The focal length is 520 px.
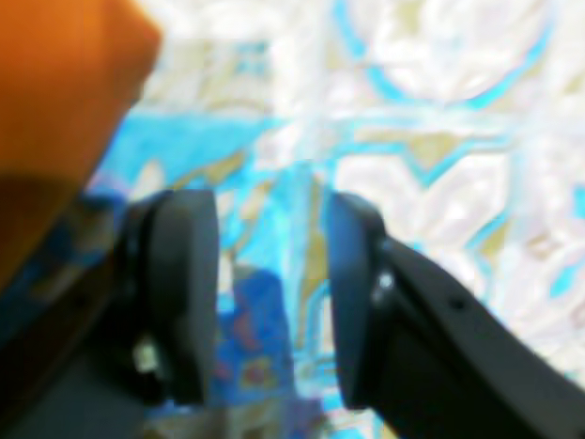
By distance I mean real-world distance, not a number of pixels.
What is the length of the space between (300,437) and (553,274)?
118 mm

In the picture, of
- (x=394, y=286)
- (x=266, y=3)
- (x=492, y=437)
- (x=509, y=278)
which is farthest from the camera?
(x=509, y=278)

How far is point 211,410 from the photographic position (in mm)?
154

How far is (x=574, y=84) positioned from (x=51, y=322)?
0.634 ft

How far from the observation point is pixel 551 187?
198mm

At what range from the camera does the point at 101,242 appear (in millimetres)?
134

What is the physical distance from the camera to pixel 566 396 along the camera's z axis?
0.06 m

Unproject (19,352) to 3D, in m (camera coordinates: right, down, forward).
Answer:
(-0.039, 0.019, 0.070)

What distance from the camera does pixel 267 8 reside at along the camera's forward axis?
14.3cm

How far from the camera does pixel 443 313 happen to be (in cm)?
7.7

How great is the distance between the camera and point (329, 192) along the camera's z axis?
16.1 centimetres

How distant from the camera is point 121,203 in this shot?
135 mm

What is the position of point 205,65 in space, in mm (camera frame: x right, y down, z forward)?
(-23, -40, 139)

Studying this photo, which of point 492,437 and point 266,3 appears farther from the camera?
point 266,3

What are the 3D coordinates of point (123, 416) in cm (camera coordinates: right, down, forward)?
(-3.0, 3.4, 8.6)

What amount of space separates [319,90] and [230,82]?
0.03 metres

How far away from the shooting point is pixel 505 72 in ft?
0.59

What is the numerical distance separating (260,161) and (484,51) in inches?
3.34

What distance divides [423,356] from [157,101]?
0.10 meters

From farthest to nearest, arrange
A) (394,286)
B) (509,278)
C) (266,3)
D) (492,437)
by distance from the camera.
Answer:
1. (509,278)
2. (266,3)
3. (394,286)
4. (492,437)

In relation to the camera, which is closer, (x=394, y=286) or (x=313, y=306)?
(x=394, y=286)

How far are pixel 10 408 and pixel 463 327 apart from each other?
60 millimetres

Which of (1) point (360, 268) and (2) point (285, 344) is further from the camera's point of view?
(2) point (285, 344)
